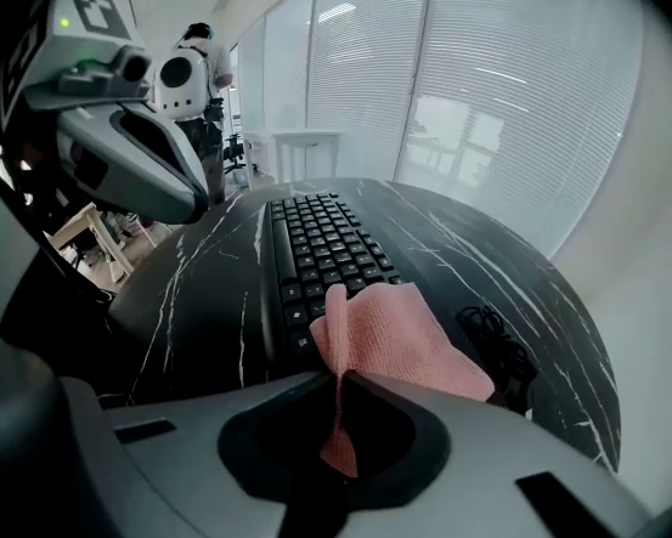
Pixel (293, 221) lies at roughly 23.9 cm from the camera.
Pixel (412, 341) lies at a distance from the cloth at (399, 337) of about 1.1 cm.
Of pixel (414, 330) and pixel (452, 225), the more distant from the viewpoint is pixel (452, 225).
For the keys at (320, 245) versus the cloth at (399, 337), the deeper object is the keys.
The depth of pixel (449, 203) is 40.5 cm.
The scene depth at pixel (402, 256) is 21.4 cm.
In this image, the depth of pixel (412, 341) is roughly 12.0 cm.
Seen from the camera, pixel (292, 231) lies at a depth of 22.3 cm.
